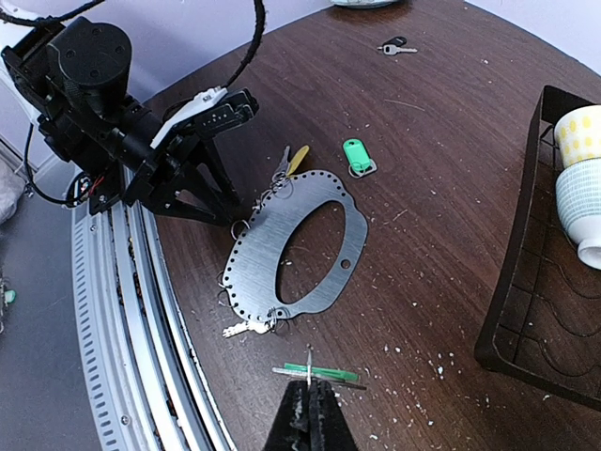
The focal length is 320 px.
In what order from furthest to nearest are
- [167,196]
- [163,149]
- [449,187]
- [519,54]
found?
[519,54], [449,187], [167,196], [163,149]

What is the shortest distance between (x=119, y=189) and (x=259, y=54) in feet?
1.107

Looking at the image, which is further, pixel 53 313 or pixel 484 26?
pixel 484 26

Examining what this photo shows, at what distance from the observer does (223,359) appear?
0.888ft

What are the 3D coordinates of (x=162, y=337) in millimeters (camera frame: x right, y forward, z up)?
(-147, 295, -119)

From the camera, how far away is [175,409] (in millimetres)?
257

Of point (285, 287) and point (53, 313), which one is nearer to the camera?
point (285, 287)

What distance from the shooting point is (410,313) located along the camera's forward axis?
25.4cm

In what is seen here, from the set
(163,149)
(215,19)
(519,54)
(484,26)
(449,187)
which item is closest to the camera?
(163,149)

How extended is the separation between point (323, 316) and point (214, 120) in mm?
188

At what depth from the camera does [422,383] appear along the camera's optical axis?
8.75 inches

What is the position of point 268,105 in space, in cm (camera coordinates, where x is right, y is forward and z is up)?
(-5.3, 43.5, 16.8)

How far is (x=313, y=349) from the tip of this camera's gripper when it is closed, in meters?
0.175

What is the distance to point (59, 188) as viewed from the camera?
487mm

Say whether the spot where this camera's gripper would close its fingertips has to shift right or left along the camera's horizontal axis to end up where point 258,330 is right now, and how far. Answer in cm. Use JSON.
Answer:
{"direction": "left", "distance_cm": 4.3}

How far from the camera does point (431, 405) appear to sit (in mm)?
211

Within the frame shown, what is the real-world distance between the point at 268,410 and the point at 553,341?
0.254 m

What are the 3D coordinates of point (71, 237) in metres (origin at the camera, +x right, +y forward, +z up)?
(-0.363, 0.406, -0.022)

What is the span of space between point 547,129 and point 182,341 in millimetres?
466

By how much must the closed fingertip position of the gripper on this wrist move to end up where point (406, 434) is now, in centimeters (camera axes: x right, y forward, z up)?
(7.8, 11.3, -11.1)

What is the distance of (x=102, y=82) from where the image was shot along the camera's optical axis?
0.583 feet

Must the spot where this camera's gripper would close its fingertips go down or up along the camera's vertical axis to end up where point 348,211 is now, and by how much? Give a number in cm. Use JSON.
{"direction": "up", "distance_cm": 6.6}

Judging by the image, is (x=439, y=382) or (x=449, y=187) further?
(x=449, y=187)

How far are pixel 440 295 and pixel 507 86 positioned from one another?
0.318 meters

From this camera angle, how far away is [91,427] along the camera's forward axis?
0.251m

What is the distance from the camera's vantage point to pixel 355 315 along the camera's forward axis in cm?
26.5

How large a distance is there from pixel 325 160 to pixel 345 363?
218 mm
